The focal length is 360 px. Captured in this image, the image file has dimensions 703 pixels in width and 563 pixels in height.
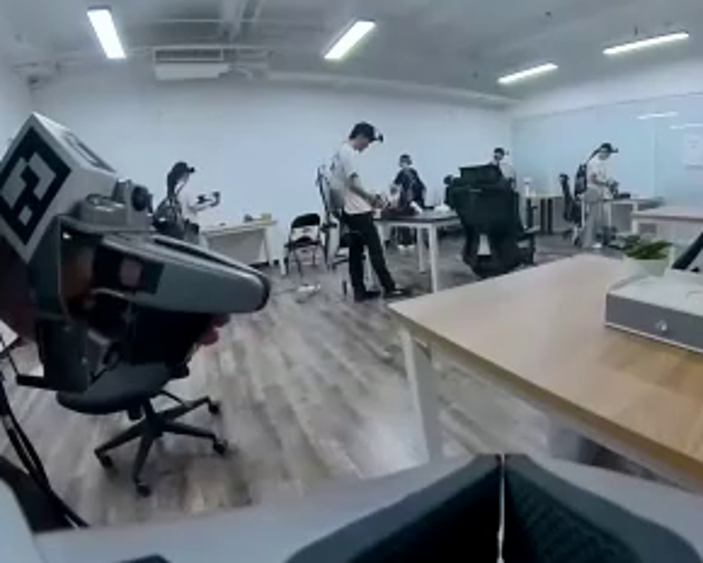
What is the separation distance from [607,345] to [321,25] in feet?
19.902

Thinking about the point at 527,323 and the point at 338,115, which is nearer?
the point at 527,323

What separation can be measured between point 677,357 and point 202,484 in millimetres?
1823

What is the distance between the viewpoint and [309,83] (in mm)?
5758

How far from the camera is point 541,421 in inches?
56.77

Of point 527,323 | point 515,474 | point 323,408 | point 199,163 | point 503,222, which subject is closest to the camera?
point 515,474

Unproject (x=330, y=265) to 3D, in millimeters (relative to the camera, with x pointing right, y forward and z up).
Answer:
(-298, 5474, 222)

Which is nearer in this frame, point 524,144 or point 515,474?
point 515,474

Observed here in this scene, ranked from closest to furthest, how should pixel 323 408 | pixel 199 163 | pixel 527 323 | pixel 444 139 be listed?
pixel 527 323
pixel 323 408
pixel 199 163
pixel 444 139

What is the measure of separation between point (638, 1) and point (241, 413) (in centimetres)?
635.5

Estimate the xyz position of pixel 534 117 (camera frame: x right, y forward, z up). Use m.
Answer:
(3.244, 5.963, 3.173)

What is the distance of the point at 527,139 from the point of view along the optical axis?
6092 millimetres

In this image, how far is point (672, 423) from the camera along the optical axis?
0.304 meters

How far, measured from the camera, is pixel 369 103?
19.755ft

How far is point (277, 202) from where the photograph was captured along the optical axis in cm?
589.0

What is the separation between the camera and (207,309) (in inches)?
9.63

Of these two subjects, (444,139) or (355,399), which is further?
(444,139)

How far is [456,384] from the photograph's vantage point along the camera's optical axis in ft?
6.286

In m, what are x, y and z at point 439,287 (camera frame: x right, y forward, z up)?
(0.835, 3.506, -0.062)

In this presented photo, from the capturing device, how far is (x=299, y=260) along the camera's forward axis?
563.8cm

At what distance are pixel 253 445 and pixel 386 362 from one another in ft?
3.086

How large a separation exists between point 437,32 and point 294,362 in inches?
215.68

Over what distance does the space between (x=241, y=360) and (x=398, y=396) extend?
4.599ft
